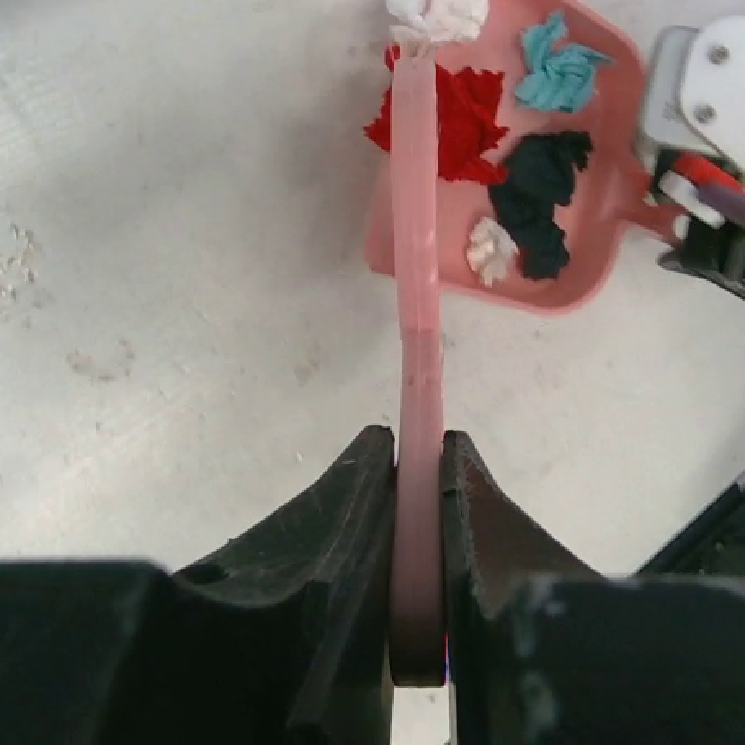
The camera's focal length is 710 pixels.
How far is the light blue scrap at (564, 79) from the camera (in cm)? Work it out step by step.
Real span ≈ 4.6 cm
Edges: (522, 39), (587, 101)
Span in the image = √((587 − 522)² + (101 − 39)²) = 90 px
Depth = focal length × real span / span in the image = 710 × 4.6 / 90 = 36.3 cm
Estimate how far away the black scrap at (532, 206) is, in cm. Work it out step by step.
Real span ≈ 6.7 cm
Edges: (521, 263), (547, 134)
Span in the image = √((547 − 521)² + (263 − 134)²) = 132 px
Depth = focal length × real span / span in the image = 710 × 6.7 / 132 = 36.0 cm
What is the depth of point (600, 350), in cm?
42.7
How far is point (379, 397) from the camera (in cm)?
35.8
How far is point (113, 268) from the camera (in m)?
0.285
